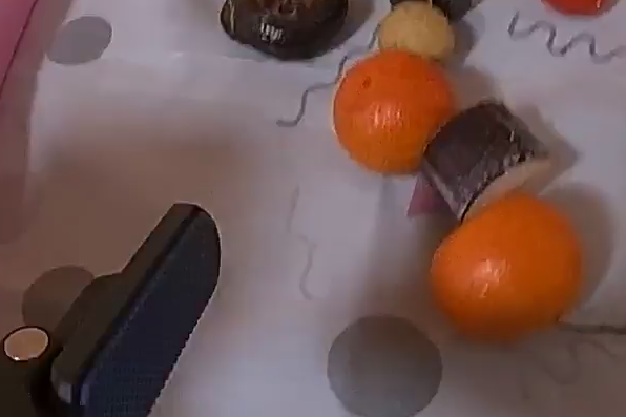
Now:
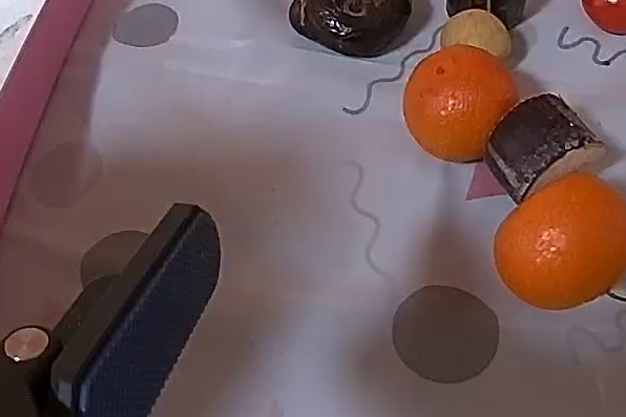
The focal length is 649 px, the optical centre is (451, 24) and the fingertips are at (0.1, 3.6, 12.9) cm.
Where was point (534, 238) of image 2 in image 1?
[466, 273]
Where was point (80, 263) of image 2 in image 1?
[21, 299]
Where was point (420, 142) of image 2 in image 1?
[355, 157]
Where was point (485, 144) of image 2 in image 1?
[421, 160]
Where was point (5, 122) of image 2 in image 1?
out of view
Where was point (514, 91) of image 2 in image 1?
[451, 100]
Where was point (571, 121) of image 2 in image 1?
[513, 132]
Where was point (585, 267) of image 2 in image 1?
[524, 303]
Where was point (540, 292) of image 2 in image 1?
[478, 328]
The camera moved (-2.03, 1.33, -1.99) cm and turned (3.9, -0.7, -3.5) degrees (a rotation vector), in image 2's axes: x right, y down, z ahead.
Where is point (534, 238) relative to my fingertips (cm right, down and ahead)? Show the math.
Same point in image 1: (466, 273)
Lens distortion: large, but it mostly cancels out here
Corrected for the turn = (466, 273) rotated by (-3.9, 0.7, 3.5) degrees = (457, 326)
Shift in y = 326 - 238 = 88 px
Pixels from centre = 326 - 24 = 302 px
Depth = (focal length × move down - pixels from centre × move ahead) / shift = (649 × 1.33 - 302 × (-1.99)) / 88 = (863.17 - (-600.98)) / 88 = 1464.15 / 88 = 16.6 cm
Right of the camera ≈ 2.2 cm
Down from the camera ≈ 5.7 cm
Offset = (right, down, depth) - fingertips = (2.2, 5.7, 16.6) - (0.1, 3.6, 12.9) = (2.1, 2.1, 3.7) cm
If I closed now, would that point be between the fingertips? no
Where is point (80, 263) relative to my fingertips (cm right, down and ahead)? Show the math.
Same point in image 1: (21, 299)
Lens distortion: too large to triangulate
Depth by eye ≈ 17.6 cm
Right of the camera ≈ -12.1 cm
Down from the camera ≈ 7.8 cm
Offset = (right, down, depth) - fingertips = (-12.1, 7.8, 17.6) - (0.1, 3.6, 12.9) = (-12.2, 4.2, 4.7) cm
If I closed now, would that point be between the fingertips? no
